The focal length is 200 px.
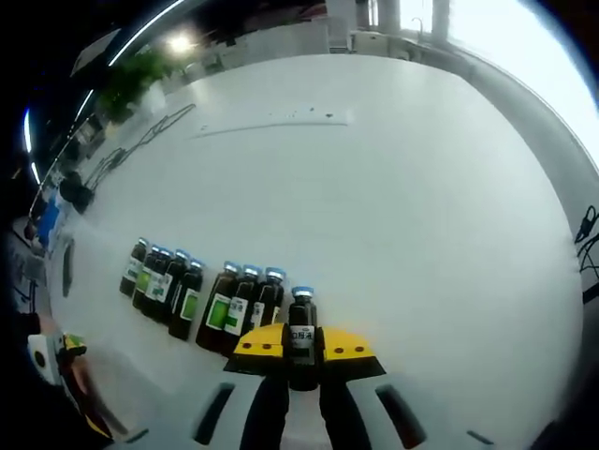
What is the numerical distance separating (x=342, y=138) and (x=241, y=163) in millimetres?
124

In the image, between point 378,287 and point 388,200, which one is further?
point 388,200

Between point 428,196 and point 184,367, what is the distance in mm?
265

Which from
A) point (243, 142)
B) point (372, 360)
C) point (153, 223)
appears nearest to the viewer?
point (372, 360)

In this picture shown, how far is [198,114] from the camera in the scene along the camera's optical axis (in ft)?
1.119

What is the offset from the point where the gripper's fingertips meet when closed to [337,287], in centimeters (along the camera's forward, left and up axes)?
(0.6, -0.7, 1.6)

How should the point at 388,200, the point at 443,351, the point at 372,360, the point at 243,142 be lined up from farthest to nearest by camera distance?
1. the point at 243,142
2. the point at 388,200
3. the point at 443,351
4. the point at 372,360

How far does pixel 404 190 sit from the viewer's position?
6.64 inches

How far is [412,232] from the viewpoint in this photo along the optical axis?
0.147m

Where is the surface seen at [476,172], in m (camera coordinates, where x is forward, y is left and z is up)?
(0.172, -0.205, 0.071)

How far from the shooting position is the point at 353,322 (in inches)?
4.75

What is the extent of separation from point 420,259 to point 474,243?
6.3 cm

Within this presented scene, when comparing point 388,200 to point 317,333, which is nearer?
point 317,333

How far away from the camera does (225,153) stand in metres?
0.233

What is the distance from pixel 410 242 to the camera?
0.143 metres

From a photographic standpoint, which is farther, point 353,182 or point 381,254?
point 353,182

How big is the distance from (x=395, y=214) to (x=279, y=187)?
110 millimetres

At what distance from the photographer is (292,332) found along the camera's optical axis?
0.321 feet

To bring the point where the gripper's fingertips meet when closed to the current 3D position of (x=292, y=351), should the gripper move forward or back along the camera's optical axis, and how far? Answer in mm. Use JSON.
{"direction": "back", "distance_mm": 36}

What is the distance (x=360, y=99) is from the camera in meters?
0.271

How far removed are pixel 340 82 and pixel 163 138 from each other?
1.340 feet

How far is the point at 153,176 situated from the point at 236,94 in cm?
27.6

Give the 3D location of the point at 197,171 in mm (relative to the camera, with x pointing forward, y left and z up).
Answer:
(224, 151, 79)

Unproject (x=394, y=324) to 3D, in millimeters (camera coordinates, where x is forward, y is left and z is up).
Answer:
(115, -57, -64)

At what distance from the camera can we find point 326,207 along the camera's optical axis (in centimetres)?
16.8

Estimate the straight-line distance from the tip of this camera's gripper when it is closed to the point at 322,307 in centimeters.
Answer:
0.5

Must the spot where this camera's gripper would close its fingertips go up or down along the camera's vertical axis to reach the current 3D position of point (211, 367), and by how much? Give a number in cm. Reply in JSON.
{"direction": "down", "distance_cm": 4.8}
